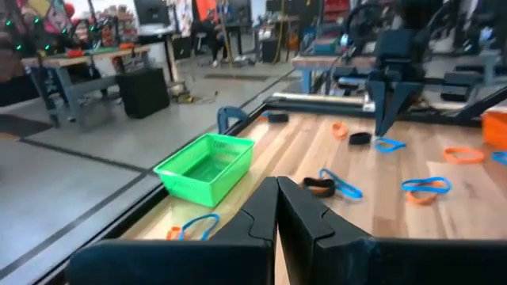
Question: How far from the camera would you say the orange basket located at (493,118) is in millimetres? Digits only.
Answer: 502

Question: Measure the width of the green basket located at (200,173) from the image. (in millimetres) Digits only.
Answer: 169

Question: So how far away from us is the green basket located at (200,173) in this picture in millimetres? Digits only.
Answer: 482

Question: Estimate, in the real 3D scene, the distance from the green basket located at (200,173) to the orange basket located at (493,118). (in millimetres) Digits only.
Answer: 586

